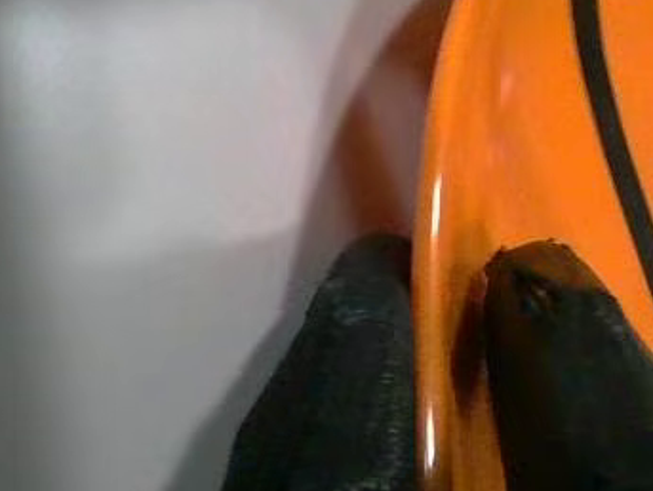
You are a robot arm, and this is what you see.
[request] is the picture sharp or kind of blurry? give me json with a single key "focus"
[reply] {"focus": "kind of blurry"}
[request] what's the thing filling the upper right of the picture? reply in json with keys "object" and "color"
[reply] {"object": "glossy plate-like item with a curved rim and a dark line on it", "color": "orange"}
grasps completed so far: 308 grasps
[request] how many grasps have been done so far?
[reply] 308 grasps have been completed so far.
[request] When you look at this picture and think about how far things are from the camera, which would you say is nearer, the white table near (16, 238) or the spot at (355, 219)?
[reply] The white table near (16, 238), it seems.
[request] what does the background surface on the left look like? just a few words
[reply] plain whitish-grey surface with shadows
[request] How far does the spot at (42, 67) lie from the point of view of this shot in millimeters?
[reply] I'd say 82 millimetres.
